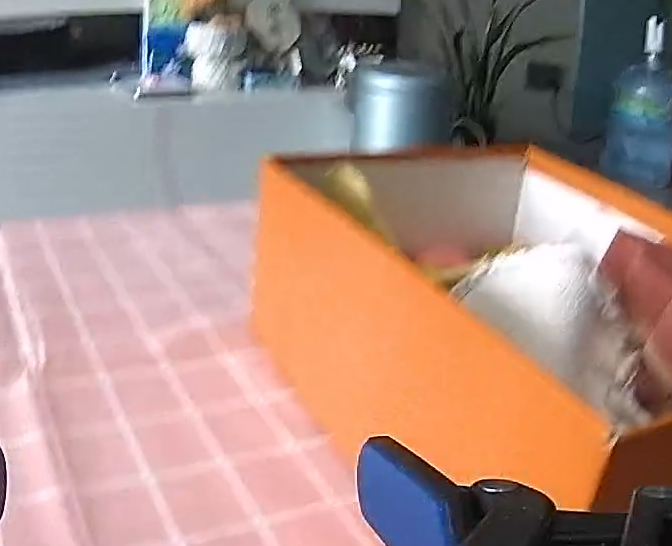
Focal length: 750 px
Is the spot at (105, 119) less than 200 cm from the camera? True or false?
True
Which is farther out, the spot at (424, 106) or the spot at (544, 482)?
The spot at (424, 106)
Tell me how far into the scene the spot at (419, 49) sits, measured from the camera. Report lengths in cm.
About 212.9 cm
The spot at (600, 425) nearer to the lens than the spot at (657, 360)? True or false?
True
